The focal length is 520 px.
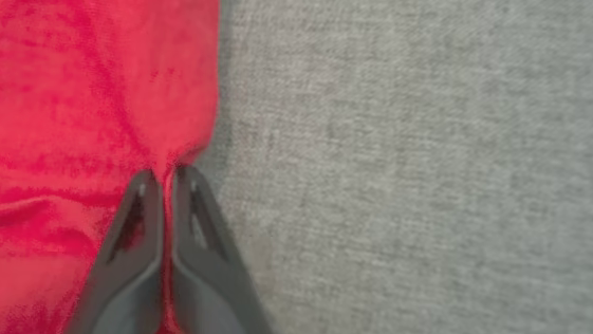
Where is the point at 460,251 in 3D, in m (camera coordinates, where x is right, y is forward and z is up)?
(0.029, 0.110, -0.016)

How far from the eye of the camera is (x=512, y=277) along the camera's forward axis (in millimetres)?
109

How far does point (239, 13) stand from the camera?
13.1 centimetres

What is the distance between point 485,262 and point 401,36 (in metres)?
0.051

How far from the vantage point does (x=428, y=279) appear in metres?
0.109

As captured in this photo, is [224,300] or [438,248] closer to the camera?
[224,300]

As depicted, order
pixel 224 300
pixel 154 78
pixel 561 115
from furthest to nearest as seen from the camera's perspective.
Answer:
pixel 561 115, pixel 154 78, pixel 224 300

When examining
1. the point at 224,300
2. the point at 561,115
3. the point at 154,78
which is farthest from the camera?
the point at 561,115

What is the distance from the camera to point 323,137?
0.118m

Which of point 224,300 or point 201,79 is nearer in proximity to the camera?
point 224,300

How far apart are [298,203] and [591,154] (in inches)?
2.18

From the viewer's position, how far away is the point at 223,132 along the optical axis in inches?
4.68

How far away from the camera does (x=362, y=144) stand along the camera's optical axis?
0.386 ft

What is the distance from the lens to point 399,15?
0.129 meters

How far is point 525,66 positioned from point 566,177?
0.025m

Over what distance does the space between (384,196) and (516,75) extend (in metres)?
0.038

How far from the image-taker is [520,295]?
0.108m

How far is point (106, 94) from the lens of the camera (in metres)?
0.103

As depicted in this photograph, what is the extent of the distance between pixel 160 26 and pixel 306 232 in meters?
0.051

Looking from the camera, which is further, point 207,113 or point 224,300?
point 207,113

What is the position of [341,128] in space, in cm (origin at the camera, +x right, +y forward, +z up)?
(0.9, 11.9, 0.8)

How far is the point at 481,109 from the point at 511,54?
0.049ft

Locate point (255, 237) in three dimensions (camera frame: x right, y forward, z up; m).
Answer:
(-0.009, 0.111, -0.015)
